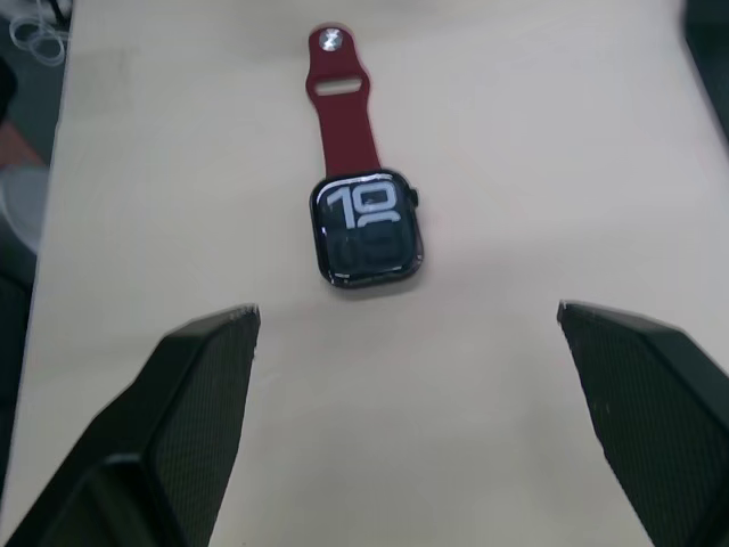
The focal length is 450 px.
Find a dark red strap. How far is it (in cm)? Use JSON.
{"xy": [350, 153], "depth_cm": 16.0}
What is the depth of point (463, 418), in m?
0.120
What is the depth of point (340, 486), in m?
0.110
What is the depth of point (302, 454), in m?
0.110
